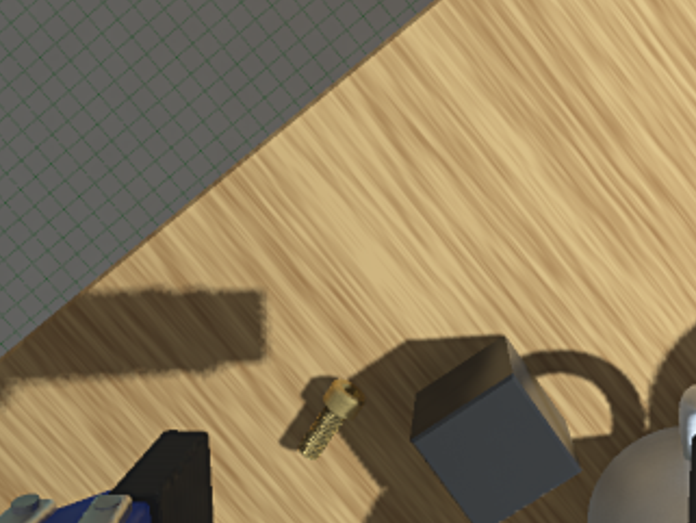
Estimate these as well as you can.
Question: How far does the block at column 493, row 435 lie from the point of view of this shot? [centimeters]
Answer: approximately 26.7 cm

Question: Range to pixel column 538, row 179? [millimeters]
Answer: approximately 287 mm

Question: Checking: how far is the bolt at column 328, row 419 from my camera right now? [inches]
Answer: approximately 12.2 in

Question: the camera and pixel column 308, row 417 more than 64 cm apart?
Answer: nope

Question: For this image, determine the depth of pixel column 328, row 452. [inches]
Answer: approximately 12.8 in

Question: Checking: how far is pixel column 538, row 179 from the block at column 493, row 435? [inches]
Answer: approximately 3.9 in

